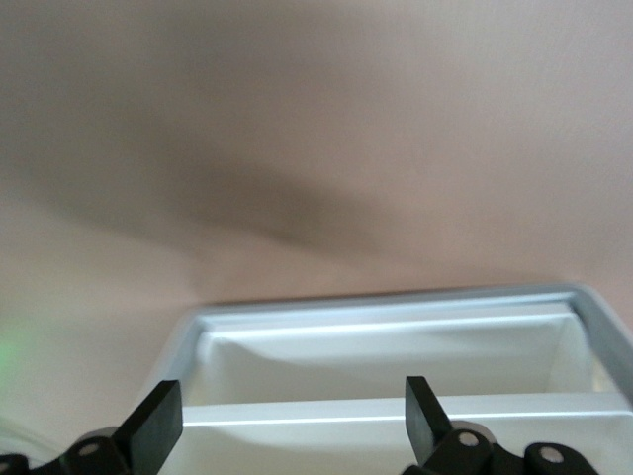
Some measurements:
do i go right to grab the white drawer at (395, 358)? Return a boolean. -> True
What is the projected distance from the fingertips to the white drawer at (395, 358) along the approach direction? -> About 4.2 inches
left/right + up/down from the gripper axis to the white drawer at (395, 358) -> Right by 2.5 inches; down by 1.2 inches
